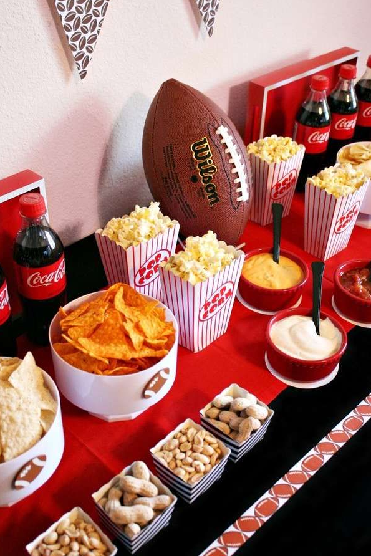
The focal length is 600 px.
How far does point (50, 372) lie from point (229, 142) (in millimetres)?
628

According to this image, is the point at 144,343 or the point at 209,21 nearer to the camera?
the point at 144,343

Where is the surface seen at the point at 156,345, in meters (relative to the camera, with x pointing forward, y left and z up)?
(1.07, 0.05, -0.12)

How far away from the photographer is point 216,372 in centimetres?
121

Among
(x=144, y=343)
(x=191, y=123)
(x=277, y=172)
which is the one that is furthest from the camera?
(x=277, y=172)

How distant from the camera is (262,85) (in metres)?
1.66

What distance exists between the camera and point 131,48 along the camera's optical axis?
1.39 m

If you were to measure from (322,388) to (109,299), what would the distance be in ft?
1.50

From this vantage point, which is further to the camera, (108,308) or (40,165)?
(40,165)

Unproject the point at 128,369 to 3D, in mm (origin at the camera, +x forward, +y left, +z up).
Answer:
(1039, 99, -159)

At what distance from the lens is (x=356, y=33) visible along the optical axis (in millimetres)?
2112

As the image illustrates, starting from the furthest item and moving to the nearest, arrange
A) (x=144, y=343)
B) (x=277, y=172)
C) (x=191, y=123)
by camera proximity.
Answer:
(x=277, y=172) → (x=191, y=123) → (x=144, y=343)

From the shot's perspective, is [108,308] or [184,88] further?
[184,88]

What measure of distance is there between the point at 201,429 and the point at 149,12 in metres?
0.96

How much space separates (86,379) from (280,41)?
127cm

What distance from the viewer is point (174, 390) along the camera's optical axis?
3.83 feet

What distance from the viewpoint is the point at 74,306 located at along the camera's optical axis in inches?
45.3

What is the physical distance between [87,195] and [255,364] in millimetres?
596

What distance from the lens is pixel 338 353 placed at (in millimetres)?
1163

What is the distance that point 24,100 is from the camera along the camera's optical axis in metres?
1.23

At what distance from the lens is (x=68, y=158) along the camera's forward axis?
139 centimetres

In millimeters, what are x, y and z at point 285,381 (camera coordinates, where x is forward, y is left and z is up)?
(1197, -199, -206)

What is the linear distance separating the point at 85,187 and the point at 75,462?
690 mm
